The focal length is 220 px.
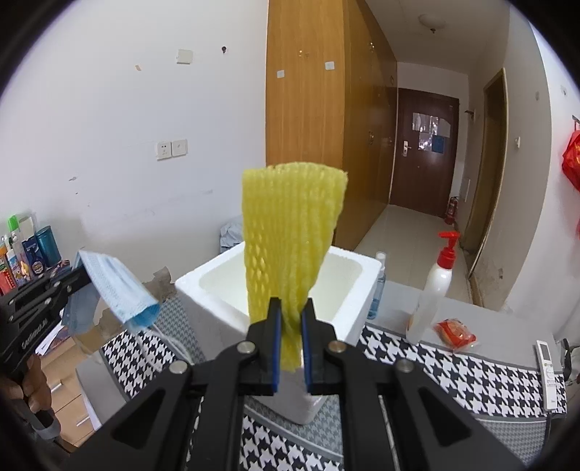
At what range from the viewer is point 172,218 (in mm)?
1061

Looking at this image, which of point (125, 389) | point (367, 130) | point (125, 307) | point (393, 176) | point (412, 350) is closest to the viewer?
point (125, 307)

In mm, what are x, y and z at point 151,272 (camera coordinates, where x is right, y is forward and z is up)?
(-745, 1023, -139)

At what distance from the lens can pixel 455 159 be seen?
2571 millimetres

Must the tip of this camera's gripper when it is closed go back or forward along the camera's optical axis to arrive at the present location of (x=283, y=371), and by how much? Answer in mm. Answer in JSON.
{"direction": "forward", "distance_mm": 30}

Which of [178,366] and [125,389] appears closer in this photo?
[178,366]

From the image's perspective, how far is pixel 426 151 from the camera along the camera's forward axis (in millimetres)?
2817

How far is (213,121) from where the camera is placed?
1.072 metres

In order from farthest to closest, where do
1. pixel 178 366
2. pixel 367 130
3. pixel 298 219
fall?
pixel 367 130 → pixel 298 219 → pixel 178 366

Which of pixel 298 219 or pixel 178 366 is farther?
pixel 298 219

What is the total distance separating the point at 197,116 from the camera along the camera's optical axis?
975mm

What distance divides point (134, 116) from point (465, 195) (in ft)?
11.711

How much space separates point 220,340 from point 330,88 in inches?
55.67

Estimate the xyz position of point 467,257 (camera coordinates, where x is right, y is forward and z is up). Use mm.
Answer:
(2040, 1961, -124)

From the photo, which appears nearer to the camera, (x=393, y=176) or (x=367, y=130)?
(x=367, y=130)

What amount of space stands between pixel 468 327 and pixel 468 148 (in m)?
3.419

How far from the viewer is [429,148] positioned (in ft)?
9.081

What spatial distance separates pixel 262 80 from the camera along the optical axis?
1235mm

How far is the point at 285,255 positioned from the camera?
102mm

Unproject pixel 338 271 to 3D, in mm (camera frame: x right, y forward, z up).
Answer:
(63, 283, -33)

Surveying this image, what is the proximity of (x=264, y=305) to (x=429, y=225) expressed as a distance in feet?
10.966

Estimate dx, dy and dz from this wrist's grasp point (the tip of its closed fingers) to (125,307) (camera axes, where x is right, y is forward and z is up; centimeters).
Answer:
(-12.6, 0.1, -1.0)

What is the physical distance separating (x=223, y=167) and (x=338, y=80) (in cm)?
89.5

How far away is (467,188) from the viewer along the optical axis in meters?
2.288

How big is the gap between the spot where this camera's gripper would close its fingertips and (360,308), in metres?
0.090

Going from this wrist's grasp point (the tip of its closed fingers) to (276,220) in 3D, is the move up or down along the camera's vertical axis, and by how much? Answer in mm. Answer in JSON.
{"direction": "up", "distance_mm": 49}

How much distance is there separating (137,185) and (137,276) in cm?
46.3
